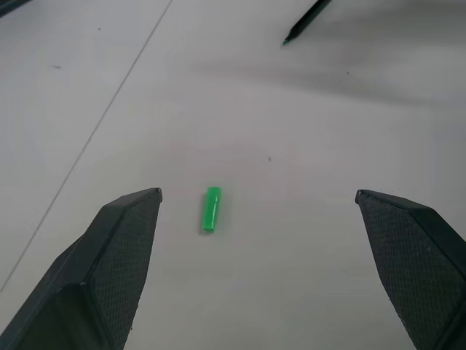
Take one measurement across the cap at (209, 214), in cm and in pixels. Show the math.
Actual size ~ 3.4 cm
Edge pixels: (206, 232), (214, 187)
Size in pixels = sqrt((214 - 206)**2 + (232 - 187)**2) = 46 px
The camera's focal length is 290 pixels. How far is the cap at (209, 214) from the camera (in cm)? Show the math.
Distance from the camera = focal length * actual size / size in pixels = 290 * 3.4 / 46 = 21.4 cm
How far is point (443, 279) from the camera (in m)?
0.06
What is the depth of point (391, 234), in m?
0.08
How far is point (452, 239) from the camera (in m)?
0.07
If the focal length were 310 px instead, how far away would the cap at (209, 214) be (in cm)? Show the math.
Distance from the camera = focal length * actual size / size in pixels = 310 * 3.4 / 46 = 22.9 cm
